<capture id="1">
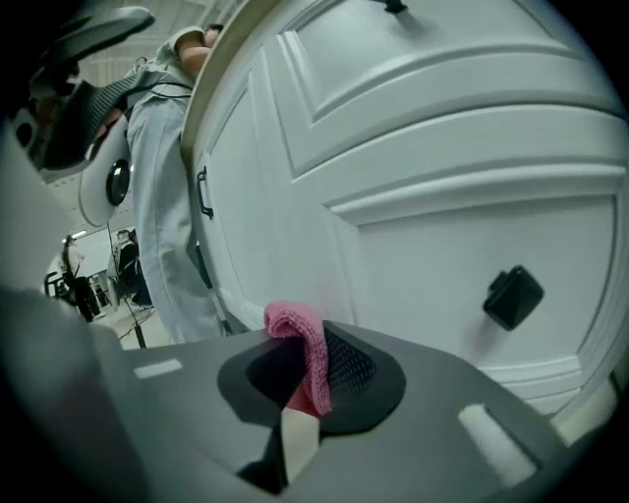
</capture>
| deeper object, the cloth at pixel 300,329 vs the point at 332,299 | the point at 332,299 |
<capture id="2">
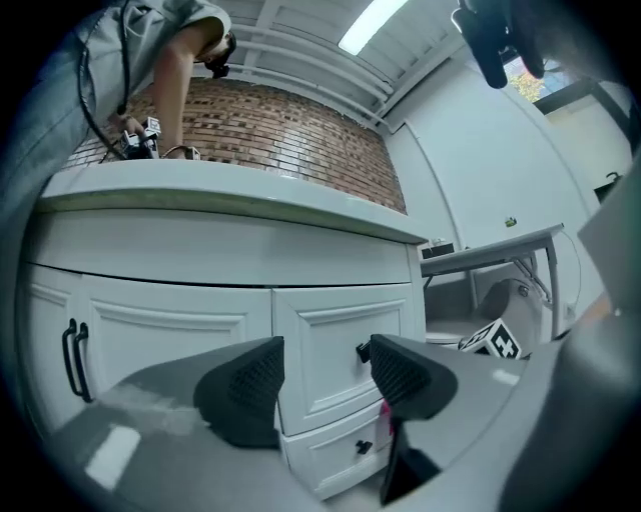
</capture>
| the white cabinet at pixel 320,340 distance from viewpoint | 197 mm |
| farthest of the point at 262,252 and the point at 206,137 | the point at 206,137 |
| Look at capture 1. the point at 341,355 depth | 77 mm |
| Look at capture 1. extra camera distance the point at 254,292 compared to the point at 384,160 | 186 mm |
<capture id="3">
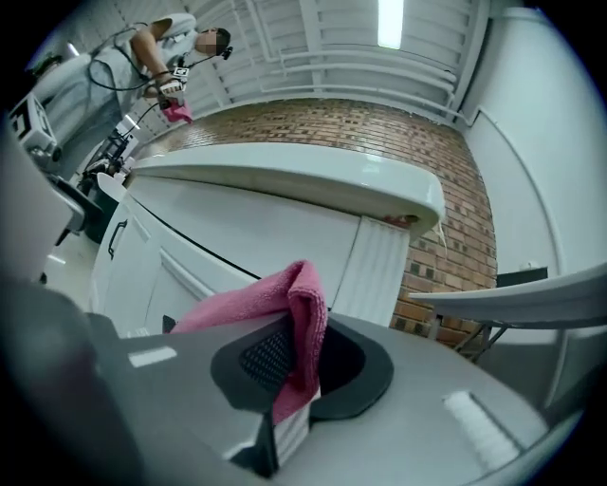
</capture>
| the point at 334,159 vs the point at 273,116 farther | the point at 273,116 |
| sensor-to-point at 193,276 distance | 142 mm |
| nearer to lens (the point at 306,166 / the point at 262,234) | the point at 306,166 |
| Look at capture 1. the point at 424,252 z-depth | 78 mm |
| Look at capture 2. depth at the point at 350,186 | 1010 mm |
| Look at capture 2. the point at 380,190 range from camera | 1175 mm |
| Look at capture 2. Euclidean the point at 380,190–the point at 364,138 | 706 mm |
